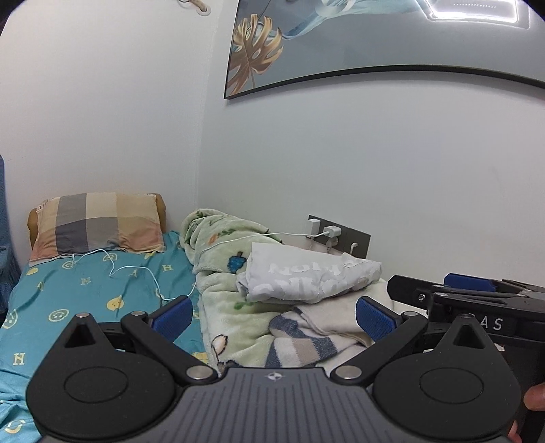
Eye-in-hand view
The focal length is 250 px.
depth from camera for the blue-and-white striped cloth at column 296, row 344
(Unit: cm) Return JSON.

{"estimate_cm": 38.3}

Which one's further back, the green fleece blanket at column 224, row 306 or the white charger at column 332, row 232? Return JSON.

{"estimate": "white charger"}

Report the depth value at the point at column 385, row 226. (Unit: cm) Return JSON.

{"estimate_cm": 71.6}

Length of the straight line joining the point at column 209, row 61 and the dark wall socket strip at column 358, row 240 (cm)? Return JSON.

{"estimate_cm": 150.6}

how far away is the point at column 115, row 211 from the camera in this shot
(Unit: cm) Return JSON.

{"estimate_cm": 113.9}

